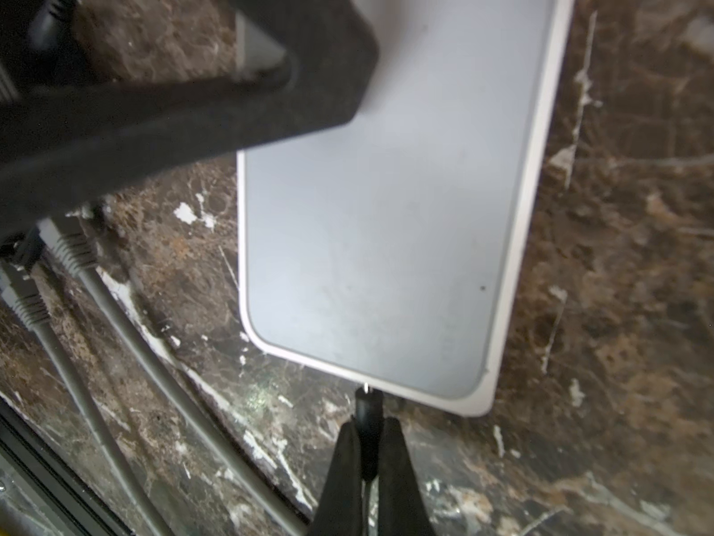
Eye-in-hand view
quick q: point (157, 242) farther from cam than point (596, 119)? (yes/no)
Answer: Yes
What's the camera depth reading for point (510, 165) in millimetres? No need to be exact.
Answer: 71
Range to point (496, 40) in millimetres? No need to be exact.
Answer: 66
Camera-to-point (419, 167) range in millimetres? No need to be exact.
Answer: 76
what is distance of point (702, 113) to the camera
Use millimetres. No need to be exact.
Answer: 59
How far apart, point to point, are point (496, 40) and point (702, 113) in millimetres? No need to be exact.
Answer: 45
